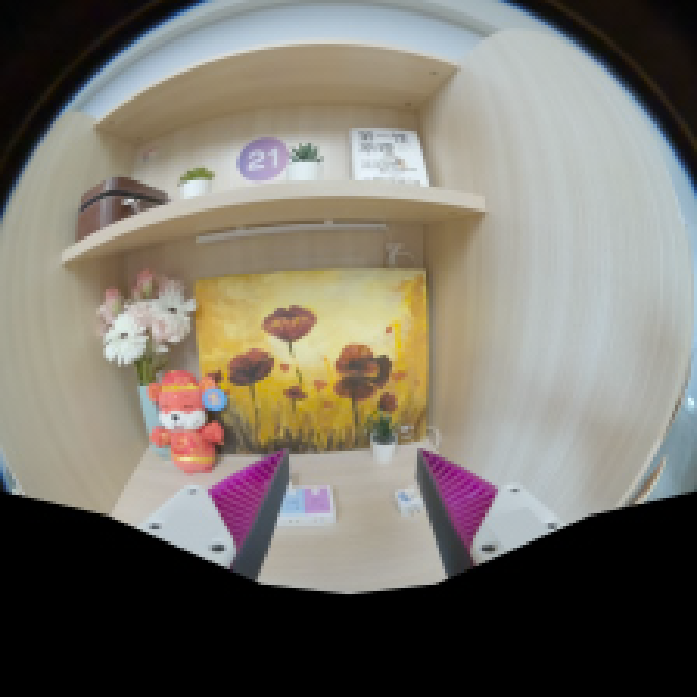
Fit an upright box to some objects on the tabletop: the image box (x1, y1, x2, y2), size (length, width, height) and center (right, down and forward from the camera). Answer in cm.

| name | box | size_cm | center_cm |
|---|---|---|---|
| small white box | [395, 485, 423, 517] | [4.3, 4.2, 2.6] | [10.6, 28.0, 42.9] |

